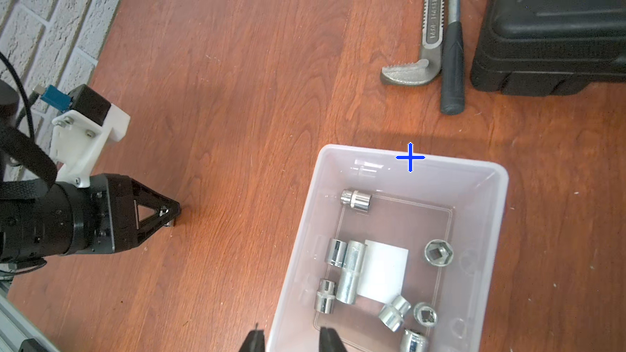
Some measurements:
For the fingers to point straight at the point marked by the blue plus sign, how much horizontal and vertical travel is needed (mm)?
right: 73 mm / up: 47 mm
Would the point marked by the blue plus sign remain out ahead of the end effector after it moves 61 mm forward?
yep
